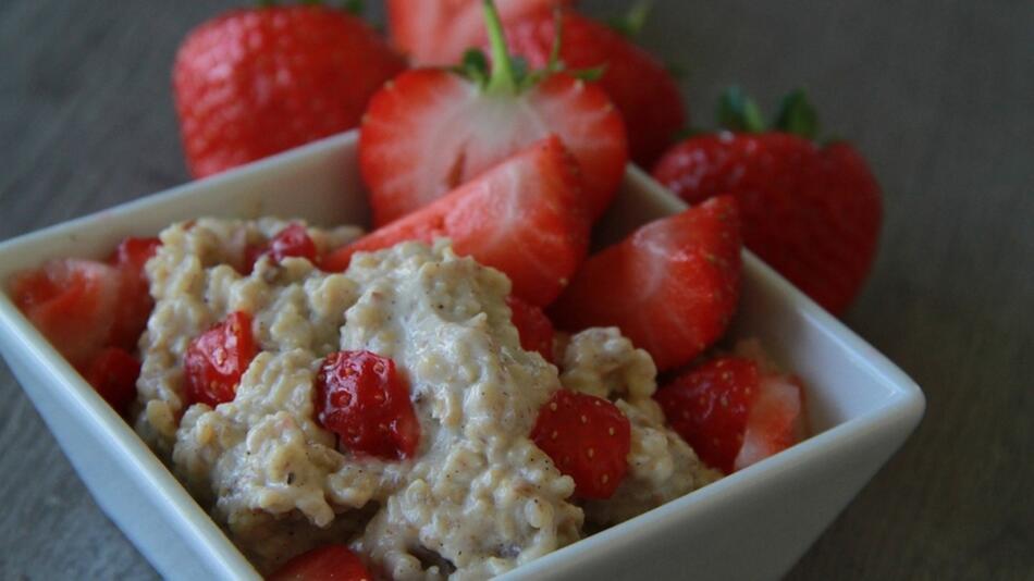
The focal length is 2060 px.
[request] If you measured the red strawberry at 504,222 with a tape, what would you get along its longest side? A rough figure will do.
[reply] 34 millimetres
[request] Estimate the distance that separates the diced strawberry piece at 481,136 and the red strawberry at 504,222. A rough figure will do.
[reply] 26 millimetres
